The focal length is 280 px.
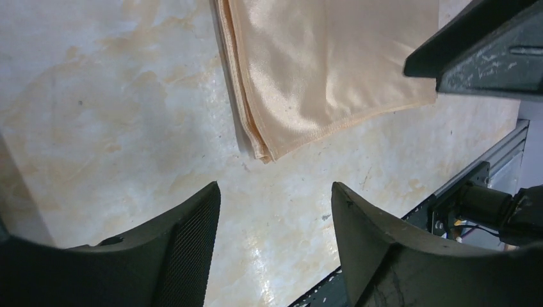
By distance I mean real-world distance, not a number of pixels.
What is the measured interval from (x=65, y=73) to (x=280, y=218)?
188 mm

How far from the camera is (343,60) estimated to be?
250 millimetres

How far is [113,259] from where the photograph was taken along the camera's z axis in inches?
2.12

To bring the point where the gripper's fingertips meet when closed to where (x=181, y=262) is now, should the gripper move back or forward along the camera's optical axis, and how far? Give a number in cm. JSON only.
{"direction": "back", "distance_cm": 5.8}

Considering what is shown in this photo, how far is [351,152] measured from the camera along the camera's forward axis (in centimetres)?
28.8

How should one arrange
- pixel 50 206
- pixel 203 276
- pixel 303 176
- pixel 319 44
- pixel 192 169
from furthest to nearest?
1. pixel 303 176
2. pixel 319 44
3. pixel 192 169
4. pixel 50 206
5. pixel 203 276

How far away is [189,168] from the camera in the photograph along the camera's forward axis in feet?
0.629

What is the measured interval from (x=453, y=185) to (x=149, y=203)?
1.526 ft

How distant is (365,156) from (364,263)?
8.69 inches

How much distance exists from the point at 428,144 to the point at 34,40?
1.354 ft

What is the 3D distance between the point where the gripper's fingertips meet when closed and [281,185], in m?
0.095

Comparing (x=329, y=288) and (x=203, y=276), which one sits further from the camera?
(x=329, y=288)

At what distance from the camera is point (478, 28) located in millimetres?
166

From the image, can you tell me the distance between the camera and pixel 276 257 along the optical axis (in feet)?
0.859

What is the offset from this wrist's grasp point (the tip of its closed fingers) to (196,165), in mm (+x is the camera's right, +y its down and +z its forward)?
(-56, -11, 45)

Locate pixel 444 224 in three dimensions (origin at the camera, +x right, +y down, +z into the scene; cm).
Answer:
(27.2, 11.4, 44.3)

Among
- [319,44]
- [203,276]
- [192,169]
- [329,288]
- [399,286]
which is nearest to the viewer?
[399,286]

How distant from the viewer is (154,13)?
15.8 cm

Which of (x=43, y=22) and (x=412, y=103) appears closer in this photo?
(x=43, y=22)

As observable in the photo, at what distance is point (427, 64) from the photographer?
175mm

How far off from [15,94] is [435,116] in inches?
16.51

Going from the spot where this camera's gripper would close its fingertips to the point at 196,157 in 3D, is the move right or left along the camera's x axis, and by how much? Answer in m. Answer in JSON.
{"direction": "left", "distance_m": 0.055}

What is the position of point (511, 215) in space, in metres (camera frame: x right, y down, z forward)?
(0.338, 0.088, 0.392)

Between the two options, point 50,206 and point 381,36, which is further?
point 381,36

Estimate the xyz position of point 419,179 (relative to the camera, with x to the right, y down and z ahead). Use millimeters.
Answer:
(202, 37, 388)

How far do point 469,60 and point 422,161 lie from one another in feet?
0.898

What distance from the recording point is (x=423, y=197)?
41.0 cm
